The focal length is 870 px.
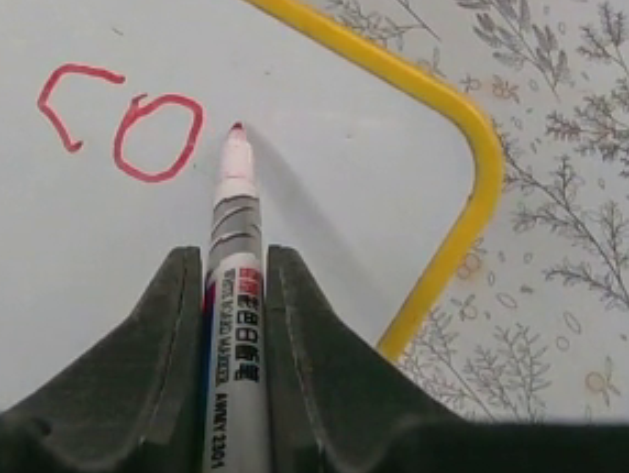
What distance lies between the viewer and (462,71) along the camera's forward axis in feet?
1.51

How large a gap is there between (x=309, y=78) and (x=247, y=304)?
0.09m

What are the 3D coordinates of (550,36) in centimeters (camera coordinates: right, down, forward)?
(12.6, -10.7, 46.3)

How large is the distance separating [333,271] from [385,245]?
0.01 m

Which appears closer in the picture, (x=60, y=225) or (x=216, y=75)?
(x=216, y=75)

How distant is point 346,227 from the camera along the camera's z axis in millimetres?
210

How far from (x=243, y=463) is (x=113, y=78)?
0.493 ft

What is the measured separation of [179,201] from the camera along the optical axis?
22.4 cm

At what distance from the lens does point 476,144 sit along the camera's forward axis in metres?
0.20

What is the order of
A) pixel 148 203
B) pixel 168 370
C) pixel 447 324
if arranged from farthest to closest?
pixel 447 324 > pixel 148 203 > pixel 168 370

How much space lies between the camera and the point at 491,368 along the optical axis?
0.43 m

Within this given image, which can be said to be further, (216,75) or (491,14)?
(491,14)

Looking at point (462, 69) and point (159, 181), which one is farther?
point (462, 69)

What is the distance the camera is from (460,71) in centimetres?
45.9

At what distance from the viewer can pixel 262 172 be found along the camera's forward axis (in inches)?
8.37

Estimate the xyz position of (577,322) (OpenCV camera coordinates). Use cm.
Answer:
(12.5, 4.0, 43.0)

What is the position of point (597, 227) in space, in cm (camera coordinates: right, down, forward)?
(13.9, -0.5, 44.0)

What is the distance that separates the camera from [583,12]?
46.6 centimetres

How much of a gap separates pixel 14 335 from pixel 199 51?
0.346 feet

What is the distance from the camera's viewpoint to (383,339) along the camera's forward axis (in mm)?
218

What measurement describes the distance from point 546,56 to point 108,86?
0.30 metres

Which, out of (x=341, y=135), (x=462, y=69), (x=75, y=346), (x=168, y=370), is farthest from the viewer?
(x=462, y=69)

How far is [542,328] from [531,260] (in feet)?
0.11
